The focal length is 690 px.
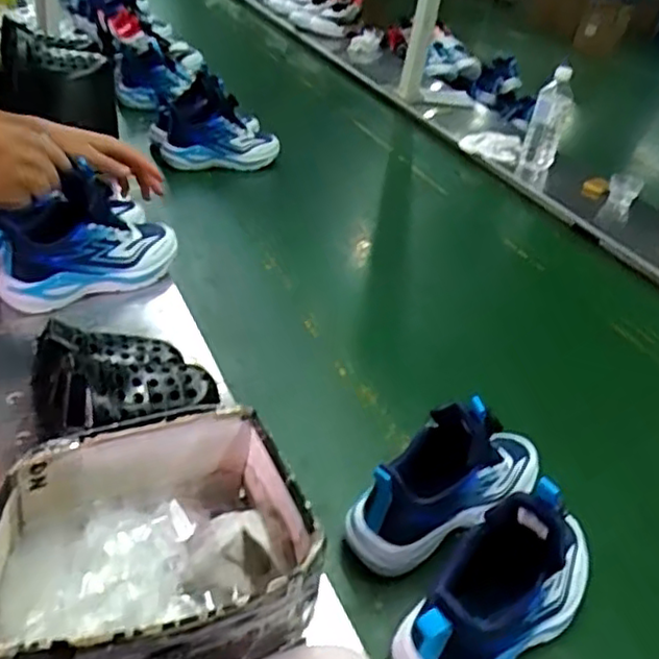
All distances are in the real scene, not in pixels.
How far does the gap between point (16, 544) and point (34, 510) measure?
1.14 inches

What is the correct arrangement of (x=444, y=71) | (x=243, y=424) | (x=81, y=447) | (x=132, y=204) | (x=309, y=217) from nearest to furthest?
(x=81, y=447) → (x=243, y=424) → (x=132, y=204) → (x=309, y=217) → (x=444, y=71)

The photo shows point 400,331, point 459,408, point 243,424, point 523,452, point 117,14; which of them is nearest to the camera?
point 243,424

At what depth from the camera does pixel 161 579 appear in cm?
48.3

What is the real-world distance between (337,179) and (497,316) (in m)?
0.422

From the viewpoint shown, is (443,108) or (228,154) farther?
(443,108)

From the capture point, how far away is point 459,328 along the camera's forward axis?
4.306ft

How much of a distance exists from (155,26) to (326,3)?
574 mm

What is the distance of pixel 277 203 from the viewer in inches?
54.09

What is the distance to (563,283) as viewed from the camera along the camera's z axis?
4.700 ft

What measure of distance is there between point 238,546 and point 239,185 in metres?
0.952

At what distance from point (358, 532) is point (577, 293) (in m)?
0.957

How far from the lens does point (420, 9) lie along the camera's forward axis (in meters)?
1.603

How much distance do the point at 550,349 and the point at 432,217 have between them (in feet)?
1.189

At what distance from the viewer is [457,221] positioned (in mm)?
1510

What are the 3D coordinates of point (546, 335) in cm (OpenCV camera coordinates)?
(44.3, 1.2, 141.4)

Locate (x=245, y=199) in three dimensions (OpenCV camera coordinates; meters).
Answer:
(-0.164, -0.254, 1.355)

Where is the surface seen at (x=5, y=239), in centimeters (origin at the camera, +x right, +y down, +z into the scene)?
(-36.8, -10.3, 78.9)

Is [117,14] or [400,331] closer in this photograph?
[400,331]

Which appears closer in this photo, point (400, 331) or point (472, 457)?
point (472, 457)

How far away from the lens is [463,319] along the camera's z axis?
4.377 feet

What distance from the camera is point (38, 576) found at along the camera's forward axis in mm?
488

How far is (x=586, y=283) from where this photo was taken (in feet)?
4.581
